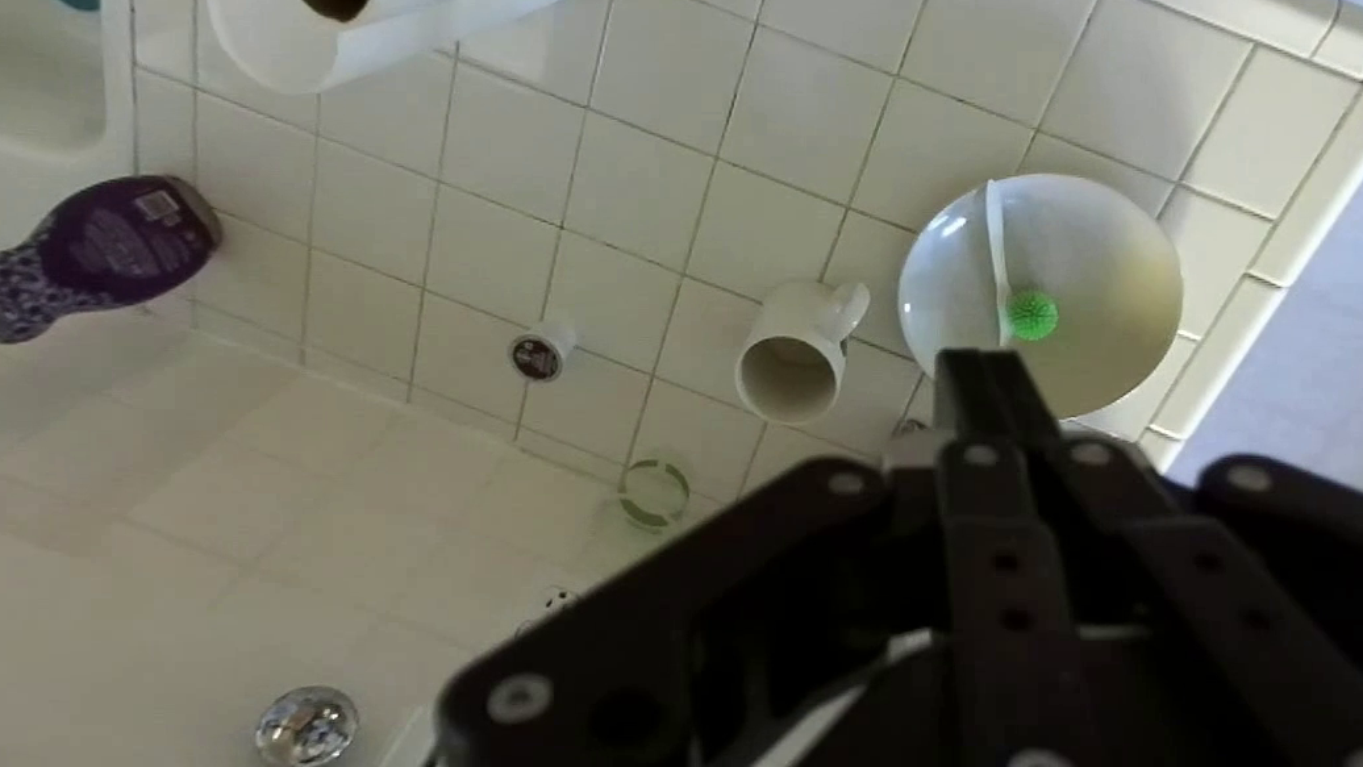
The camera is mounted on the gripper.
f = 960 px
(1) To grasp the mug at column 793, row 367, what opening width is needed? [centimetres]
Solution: Approx. 7.8 cm
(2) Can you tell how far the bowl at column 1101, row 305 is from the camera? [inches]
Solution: Approx. 29.8 in
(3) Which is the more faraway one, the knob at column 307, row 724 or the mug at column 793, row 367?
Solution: The mug
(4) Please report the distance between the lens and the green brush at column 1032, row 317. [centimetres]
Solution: Approx. 75.7 cm
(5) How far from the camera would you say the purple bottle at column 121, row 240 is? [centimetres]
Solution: Approx. 80.0 cm
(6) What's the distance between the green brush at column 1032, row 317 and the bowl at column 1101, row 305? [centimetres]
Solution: Approx. 5.6 cm
